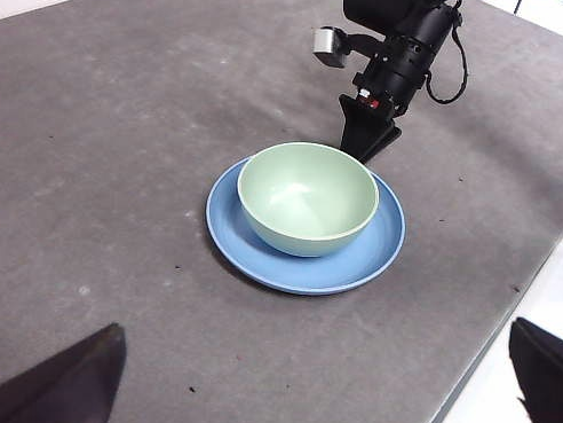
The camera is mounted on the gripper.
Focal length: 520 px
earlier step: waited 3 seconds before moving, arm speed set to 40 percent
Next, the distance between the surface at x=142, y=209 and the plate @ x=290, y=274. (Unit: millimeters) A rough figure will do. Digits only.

171

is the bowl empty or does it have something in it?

the bowl is empty.

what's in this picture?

a pale green bowl sits on a blue plate on a grey surface, with a black robot arm just behind them.

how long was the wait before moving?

3 seconds

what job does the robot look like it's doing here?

probably stacking or moving dishes

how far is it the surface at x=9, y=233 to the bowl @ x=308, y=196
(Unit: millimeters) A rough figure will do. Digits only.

291

